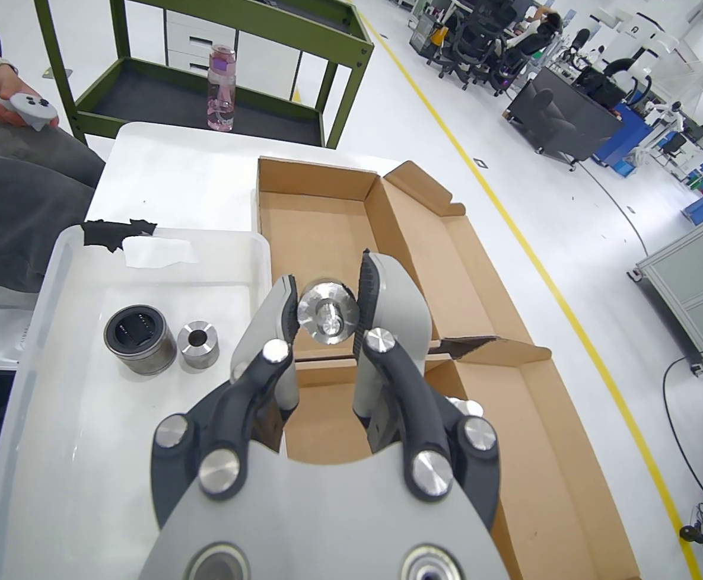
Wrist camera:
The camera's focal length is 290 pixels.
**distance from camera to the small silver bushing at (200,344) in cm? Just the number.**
30.1

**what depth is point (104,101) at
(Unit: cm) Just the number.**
69.8

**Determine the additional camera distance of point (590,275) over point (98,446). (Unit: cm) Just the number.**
182.0

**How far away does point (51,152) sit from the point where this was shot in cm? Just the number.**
45.5

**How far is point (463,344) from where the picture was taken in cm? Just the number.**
36.6

